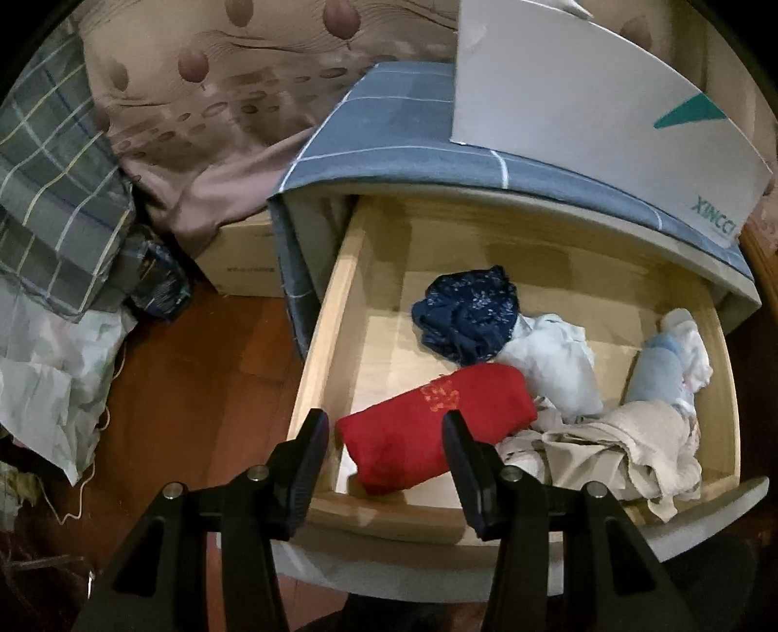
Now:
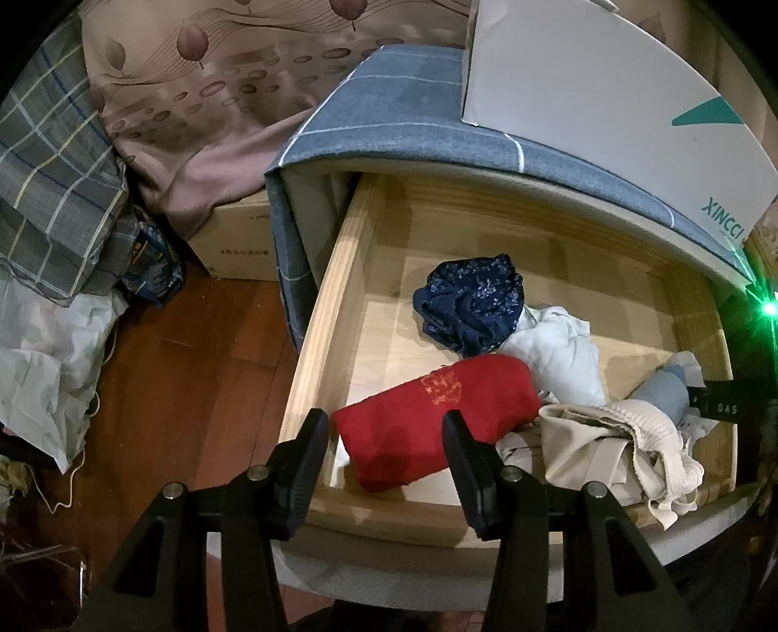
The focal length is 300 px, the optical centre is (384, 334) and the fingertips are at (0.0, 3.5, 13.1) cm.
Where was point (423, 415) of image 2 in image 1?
[423, 422]
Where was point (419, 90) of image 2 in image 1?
[410, 110]
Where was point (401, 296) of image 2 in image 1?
[401, 310]
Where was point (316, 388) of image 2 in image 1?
[320, 397]
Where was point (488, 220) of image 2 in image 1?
[484, 232]
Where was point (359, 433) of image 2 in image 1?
[362, 440]
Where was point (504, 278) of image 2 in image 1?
[498, 289]
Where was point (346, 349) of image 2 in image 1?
[349, 361]
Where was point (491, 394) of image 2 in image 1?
[489, 400]
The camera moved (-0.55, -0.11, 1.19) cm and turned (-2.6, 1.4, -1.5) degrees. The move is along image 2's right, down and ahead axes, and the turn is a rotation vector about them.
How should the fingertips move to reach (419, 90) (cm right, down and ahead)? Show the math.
Same point in image 1: (410, 110)
Lens distortion: too large to triangulate
Estimated depth: about 17.8 cm
Right of the camera: about 2.8 cm
Down from the camera: about -19.5 cm
Offset = (right, down, depth) - fingertips = (2.8, -19.5, 17.8) - (0.0, 3.5, 13.1) = (2.8, -23.0, 4.7) cm
Between the fingers? no
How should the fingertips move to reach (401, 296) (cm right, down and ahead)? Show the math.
Same point in image 1: (401, 310)
Lens distortion: small
With the camera's turn undone = (401, 310) rotated by (2.6, -1.4, 1.5) degrees = (395, 297)
Shift in x = 395 - 401 = -6 px, too small to triangulate
Estimated depth: about 25.8 cm
Right of the camera = (x - centre x) * depth / focal length = (401 - 384) * 25.8 / 300 = 1.5 cm
Down from the camera = (y - centre y) * depth / focal length = (296 - 334) * 25.8 / 300 = -3.3 cm
Offset = (right, down, depth) - fingertips = (1.5, -3.3, 25.8) - (0.0, 3.5, 13.1) = (1.5, -6.8, 12.7) cm
Between the fingers? no
